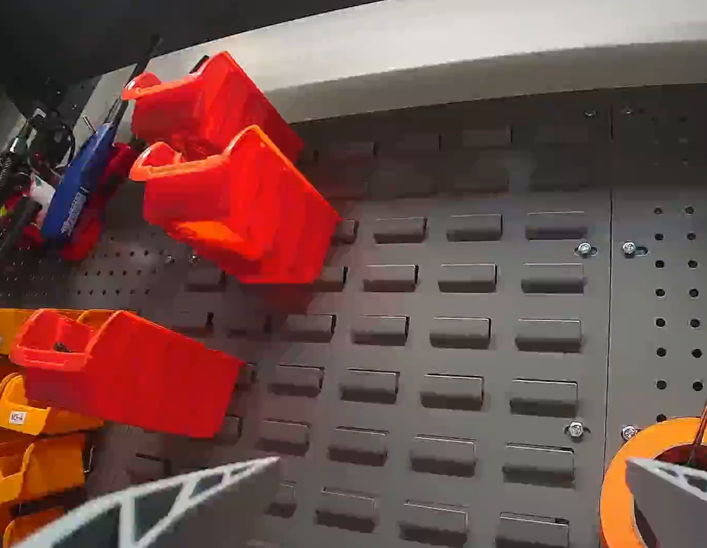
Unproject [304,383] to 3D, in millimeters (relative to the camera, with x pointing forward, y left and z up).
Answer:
(454, 47, -95)

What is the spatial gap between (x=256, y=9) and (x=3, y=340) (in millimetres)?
519

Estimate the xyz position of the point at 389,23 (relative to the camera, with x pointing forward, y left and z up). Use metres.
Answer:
(0.829, -0.051, 0.408)

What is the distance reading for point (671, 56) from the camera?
57.3 centimetres

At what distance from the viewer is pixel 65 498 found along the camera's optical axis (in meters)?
0.504

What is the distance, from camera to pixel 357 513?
37.8cm

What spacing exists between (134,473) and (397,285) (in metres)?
0.317

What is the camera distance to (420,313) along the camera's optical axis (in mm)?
437

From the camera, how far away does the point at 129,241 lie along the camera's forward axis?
2.194 ft

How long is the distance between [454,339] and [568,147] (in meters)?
0.212

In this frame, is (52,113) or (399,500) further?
(52,113)

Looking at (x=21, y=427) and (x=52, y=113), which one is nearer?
(x=21, y=427)

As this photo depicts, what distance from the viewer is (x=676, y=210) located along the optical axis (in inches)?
14.82

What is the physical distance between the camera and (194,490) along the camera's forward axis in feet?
0.279

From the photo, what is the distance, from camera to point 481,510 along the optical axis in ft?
1.111

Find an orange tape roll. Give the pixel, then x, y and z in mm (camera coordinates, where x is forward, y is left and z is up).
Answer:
[634,544], at (239, -153, -150)

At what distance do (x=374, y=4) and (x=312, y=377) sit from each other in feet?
2.267

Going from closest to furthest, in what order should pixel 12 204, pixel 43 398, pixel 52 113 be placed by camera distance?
pixel 43 398
pixel 12 204
pixel 52 113
